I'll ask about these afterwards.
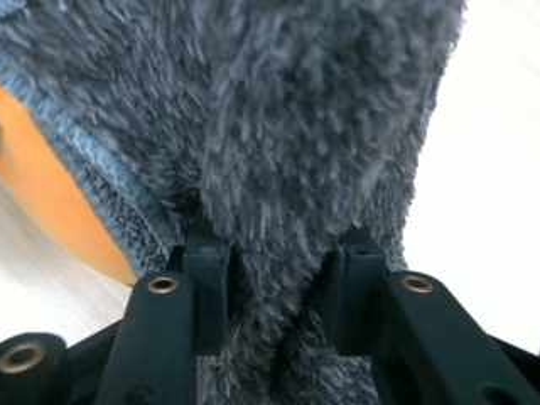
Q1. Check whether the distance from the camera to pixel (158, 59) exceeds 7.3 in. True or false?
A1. false

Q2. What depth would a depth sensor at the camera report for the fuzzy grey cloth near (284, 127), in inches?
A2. around 2.8 in

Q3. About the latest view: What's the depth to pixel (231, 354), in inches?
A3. around 3.4 in

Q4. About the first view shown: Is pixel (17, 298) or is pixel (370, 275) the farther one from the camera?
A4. pixel (17, 298)

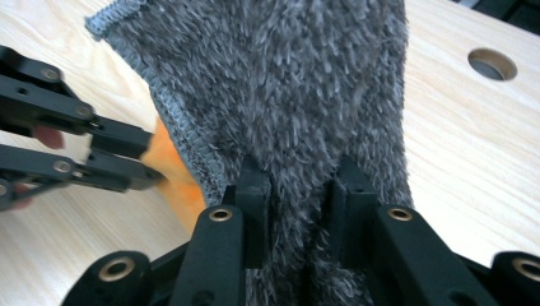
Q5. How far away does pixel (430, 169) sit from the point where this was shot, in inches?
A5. around 9.1 in

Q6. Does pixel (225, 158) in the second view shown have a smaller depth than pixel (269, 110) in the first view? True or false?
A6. false

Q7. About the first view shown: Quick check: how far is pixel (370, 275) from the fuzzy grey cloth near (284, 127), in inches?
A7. around 1.3 in

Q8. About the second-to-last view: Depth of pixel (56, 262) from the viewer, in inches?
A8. around 6.7 in

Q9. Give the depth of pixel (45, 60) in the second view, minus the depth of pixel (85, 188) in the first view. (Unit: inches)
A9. 7.5 in

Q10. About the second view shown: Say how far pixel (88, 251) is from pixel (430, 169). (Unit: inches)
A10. around 10.5 in

